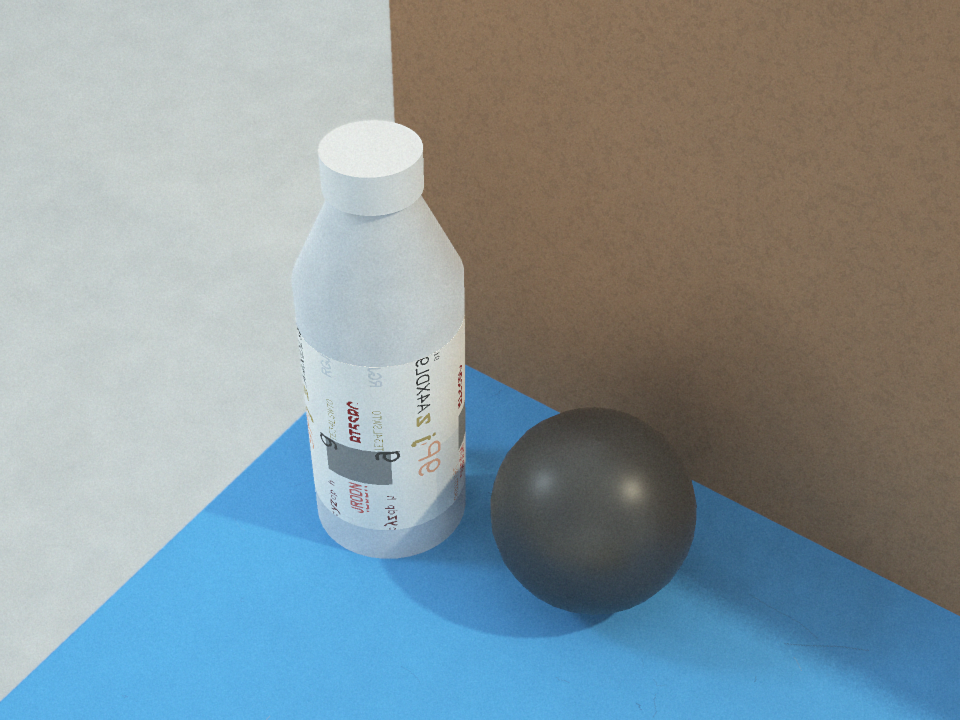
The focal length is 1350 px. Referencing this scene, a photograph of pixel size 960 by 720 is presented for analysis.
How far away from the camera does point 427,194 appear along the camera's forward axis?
0.498m

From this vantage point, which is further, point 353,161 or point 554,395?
point 554,395

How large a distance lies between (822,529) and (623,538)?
0.317 feet

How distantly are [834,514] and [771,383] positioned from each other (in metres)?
0.053

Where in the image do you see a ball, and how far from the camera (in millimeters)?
(593, 511), 405 millimeters

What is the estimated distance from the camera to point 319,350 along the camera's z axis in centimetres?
41.1

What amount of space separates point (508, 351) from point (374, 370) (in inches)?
4.73

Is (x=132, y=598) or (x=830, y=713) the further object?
(x=132, y=598)

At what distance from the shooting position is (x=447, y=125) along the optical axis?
0.472 metres

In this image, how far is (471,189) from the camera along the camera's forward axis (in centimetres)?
48.2

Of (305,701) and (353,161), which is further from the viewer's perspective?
(305,701)

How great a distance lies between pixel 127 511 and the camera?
151.5cm

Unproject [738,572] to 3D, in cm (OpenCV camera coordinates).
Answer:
(8.9, 7.3, 46.2)

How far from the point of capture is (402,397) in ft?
1.366

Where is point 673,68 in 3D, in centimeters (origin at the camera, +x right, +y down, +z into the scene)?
(5.7, -8.6, 39.9)

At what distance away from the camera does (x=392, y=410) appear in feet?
1.375

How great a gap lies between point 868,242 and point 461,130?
150 millimetres

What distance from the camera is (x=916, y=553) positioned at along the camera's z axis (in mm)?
445
